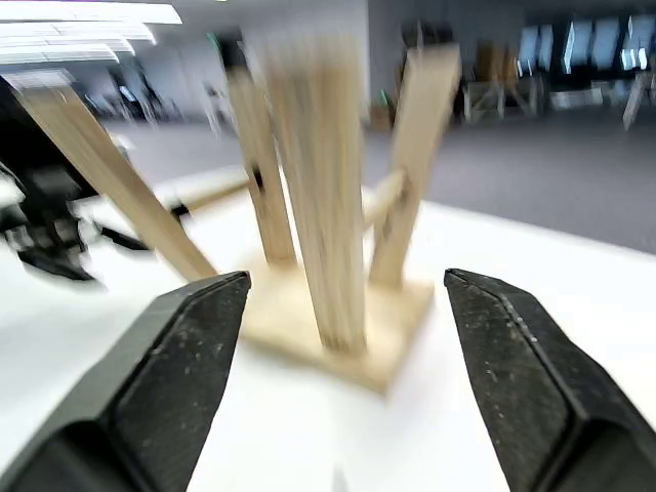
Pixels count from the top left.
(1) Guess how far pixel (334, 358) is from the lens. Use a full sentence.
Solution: Judging by eye, pixel (334, 358) is 25 cm from the camera.
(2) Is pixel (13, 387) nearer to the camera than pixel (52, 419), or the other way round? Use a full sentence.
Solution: Between pixel (13, 387) and pixel (52, 419), the nearer to the camera turns out to be pixel (52, 419).
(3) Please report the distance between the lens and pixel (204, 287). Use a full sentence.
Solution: From where the picture was taken, pixel (204, 287) is about 8 cm away.
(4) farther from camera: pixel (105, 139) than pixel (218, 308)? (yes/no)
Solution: yes
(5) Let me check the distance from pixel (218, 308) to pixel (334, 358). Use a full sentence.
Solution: Measured point to point, pixel (218, 308) and pixel (334, 358) are 19 cm apart.
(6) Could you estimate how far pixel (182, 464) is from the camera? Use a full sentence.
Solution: Looking through the camera, pixel (182, 464) is about 6 cm away.
